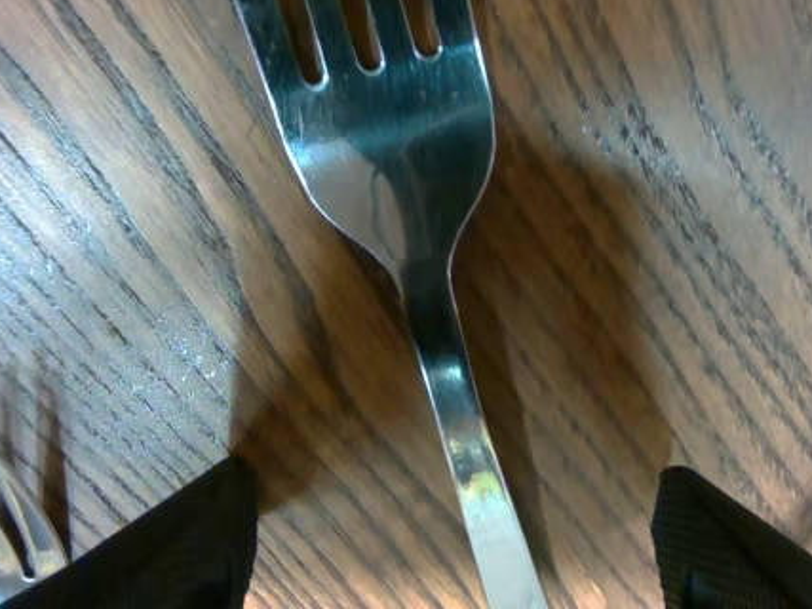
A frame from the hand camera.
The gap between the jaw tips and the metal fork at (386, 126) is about 0.06 m.
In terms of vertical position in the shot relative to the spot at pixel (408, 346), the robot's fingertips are further down.
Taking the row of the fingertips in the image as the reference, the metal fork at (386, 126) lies above it.
